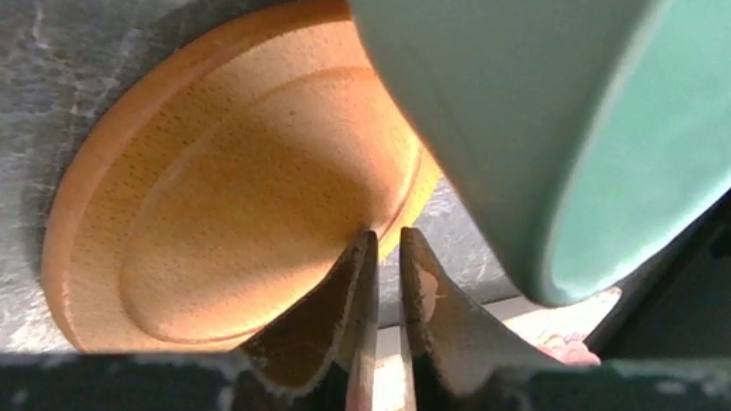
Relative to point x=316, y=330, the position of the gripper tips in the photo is higher.
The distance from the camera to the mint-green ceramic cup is 4.3cm.
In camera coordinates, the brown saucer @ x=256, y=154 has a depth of 10.5cm.
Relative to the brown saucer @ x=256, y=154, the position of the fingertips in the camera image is lower.
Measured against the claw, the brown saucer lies left.
